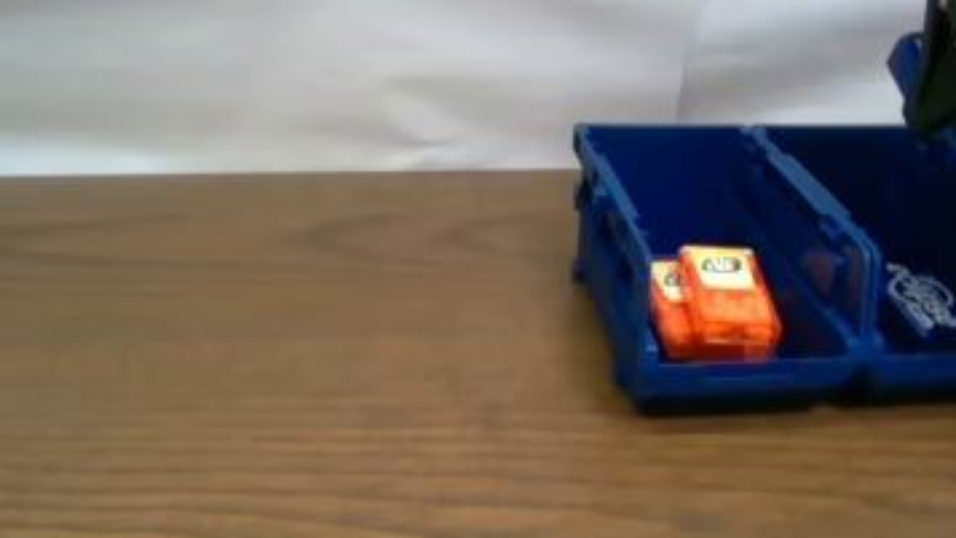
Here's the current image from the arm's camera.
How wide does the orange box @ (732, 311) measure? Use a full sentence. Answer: The span of the orange box @ (732, 311) from edge to edge is 3.7 cm.
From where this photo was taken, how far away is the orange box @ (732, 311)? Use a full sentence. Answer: Relative to the camera, the orange box @ (732, 311) sits at a depth of 38.5 cm.
